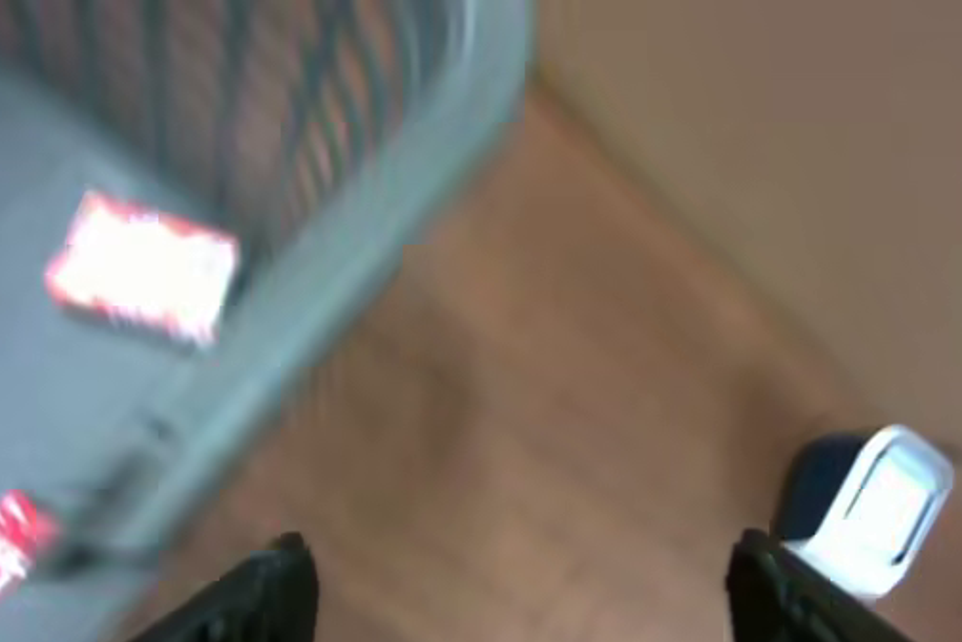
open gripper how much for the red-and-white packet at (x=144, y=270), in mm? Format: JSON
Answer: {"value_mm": 85}
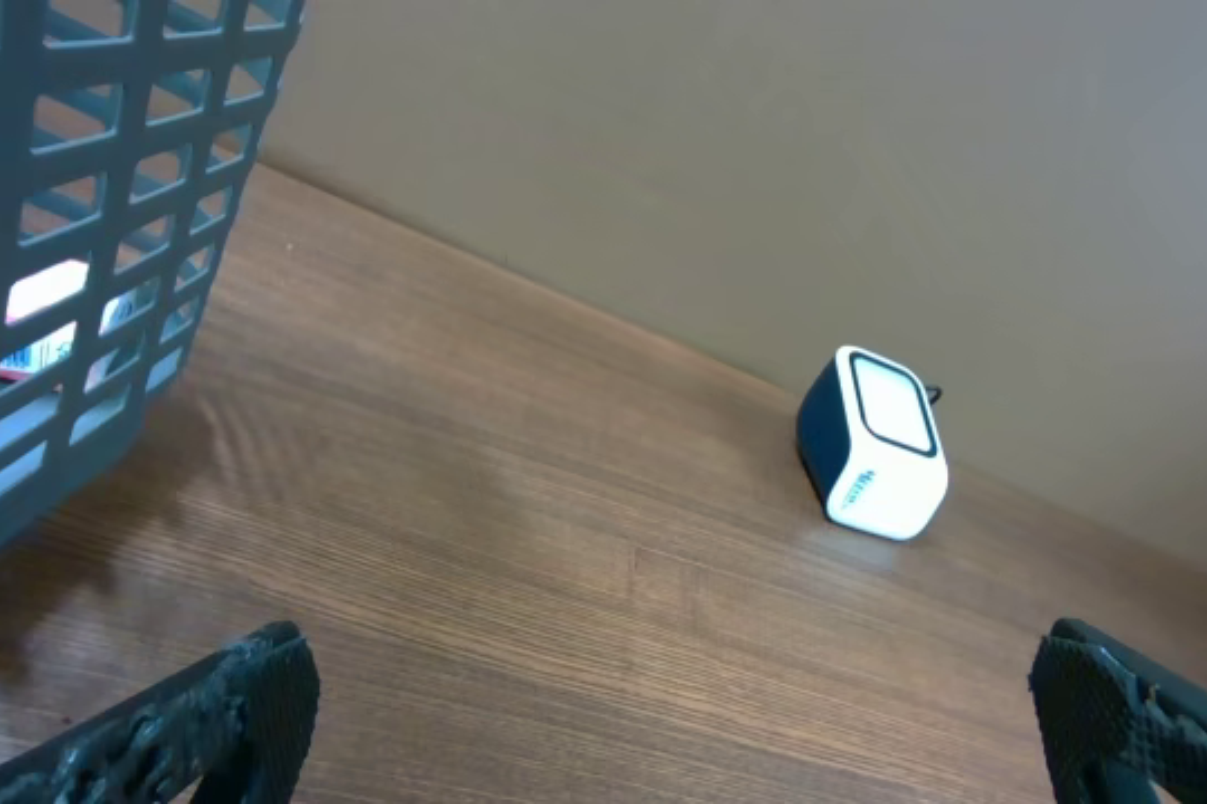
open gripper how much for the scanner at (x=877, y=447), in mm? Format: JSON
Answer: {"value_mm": 105}
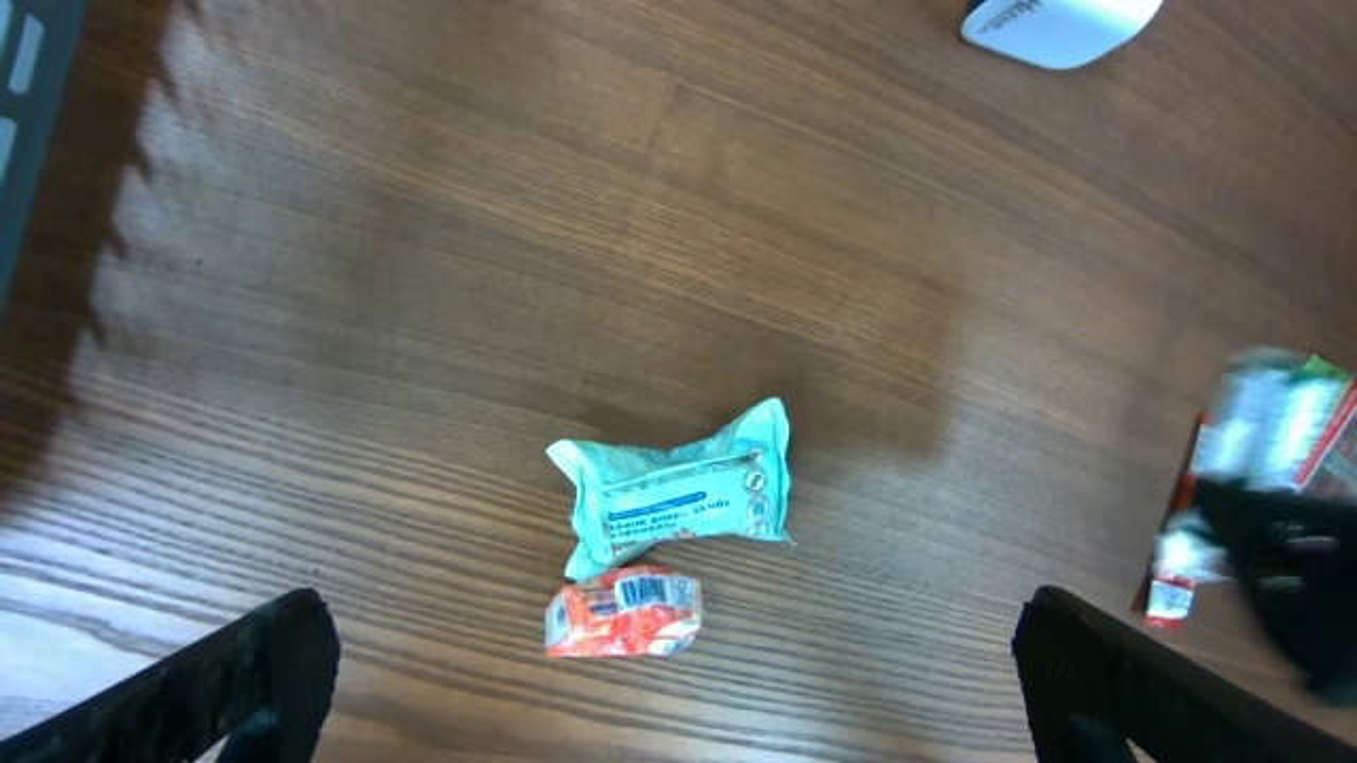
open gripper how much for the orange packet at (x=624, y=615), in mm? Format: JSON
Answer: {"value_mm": 41}
